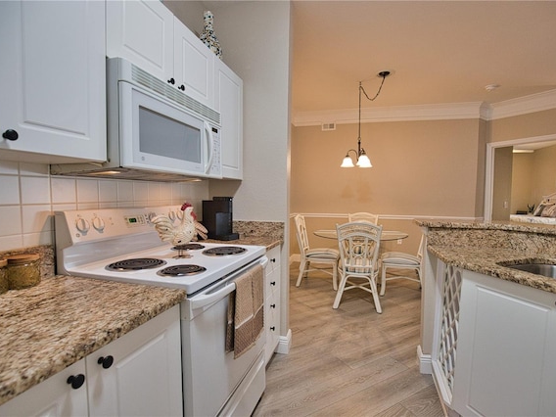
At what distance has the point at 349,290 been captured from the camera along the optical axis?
3.64 m

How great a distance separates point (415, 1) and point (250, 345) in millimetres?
2623

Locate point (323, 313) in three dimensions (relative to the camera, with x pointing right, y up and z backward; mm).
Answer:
(468, -1078, -2939)

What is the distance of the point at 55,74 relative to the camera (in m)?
0.94

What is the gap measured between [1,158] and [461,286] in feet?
6.70

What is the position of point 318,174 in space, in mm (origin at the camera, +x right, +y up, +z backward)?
(716, 591, -5035)

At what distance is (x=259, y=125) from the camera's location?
7.33 ft

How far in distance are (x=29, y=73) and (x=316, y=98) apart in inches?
151

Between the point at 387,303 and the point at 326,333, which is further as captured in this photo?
the point at 387,303

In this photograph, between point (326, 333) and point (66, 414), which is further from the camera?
point (326, 333)

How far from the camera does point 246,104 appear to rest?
2.26 meters

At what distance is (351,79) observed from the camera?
140 inches

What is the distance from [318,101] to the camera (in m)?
4.38

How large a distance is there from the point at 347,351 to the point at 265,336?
0.83 metres

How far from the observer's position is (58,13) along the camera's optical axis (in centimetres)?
94

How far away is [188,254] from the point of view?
60.7 inches

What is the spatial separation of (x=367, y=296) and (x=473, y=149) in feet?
9.45

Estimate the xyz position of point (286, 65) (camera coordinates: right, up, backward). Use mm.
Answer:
(64, 1074, -2156)

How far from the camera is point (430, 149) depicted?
4505 millimetres

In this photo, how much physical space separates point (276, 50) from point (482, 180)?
398 cm

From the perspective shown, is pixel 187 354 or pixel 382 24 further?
pixel 382 24

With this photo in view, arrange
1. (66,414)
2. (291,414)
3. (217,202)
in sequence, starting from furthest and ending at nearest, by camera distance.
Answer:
(217,202)
(291,414)
(66,414)

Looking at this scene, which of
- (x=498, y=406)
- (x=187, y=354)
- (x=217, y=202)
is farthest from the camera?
(x=217, y=202)
